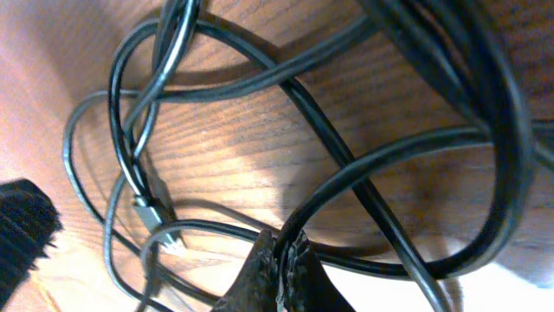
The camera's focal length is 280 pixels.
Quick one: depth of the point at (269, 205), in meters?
0.109
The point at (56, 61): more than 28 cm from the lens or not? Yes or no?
No
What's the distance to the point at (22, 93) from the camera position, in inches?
8.5
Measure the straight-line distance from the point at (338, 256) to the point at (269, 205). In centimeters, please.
3.1
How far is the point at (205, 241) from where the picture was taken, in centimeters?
14.5
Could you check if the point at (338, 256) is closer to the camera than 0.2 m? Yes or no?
Yes
